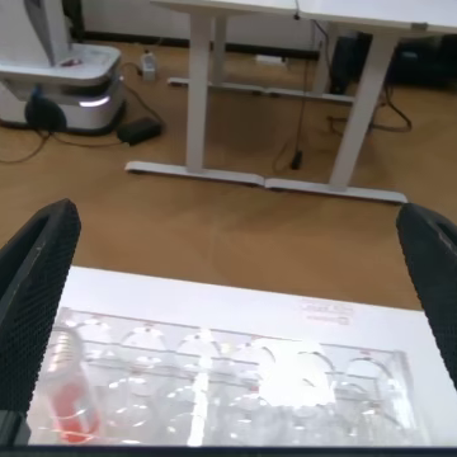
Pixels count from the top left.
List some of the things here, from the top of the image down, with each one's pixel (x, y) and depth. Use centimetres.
white power strip: [147, 60], 251.9 cm
black power adapter: [139, 131], 193.0 cm

